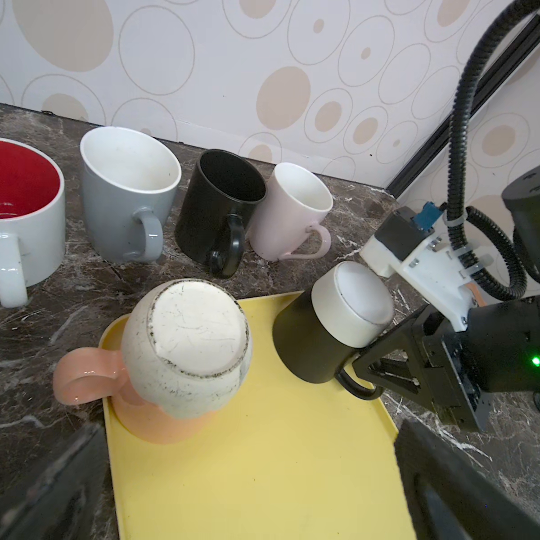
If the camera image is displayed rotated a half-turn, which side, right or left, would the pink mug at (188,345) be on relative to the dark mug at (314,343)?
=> right
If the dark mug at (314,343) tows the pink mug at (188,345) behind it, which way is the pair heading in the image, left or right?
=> right
